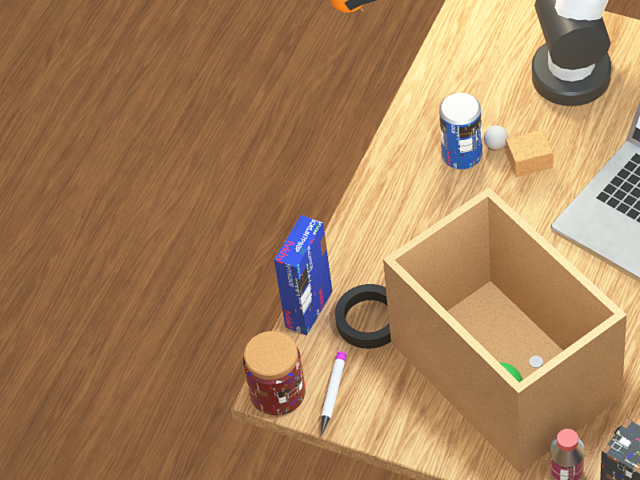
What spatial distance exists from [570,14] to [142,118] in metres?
1.45

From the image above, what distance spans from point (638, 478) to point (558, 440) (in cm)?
14.3

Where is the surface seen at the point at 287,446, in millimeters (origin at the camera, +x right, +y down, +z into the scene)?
(-62, 395, 4125)

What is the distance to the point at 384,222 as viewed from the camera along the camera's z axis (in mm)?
3443

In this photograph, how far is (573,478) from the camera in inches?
122.52

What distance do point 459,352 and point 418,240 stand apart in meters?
0.18

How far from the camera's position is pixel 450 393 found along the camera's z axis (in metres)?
3.21

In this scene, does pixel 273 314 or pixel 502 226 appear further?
pixel 273 314

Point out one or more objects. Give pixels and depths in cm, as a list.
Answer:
- bottle (567,456): 307.2 cm
- ball (495,137): 348.1 cm

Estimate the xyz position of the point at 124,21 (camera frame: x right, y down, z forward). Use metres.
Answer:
(-0.435, -0.487, 4.810)

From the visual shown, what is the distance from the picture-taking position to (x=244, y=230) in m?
4.44

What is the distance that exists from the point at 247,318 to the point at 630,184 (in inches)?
43.79

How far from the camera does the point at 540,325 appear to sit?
328.7 cm

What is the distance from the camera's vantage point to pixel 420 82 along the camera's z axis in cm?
360.9

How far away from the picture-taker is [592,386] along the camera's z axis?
10.240 ft

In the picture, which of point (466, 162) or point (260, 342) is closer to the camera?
point (260, 342)

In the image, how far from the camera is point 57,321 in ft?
14.25

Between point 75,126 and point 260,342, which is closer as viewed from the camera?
point 260,342
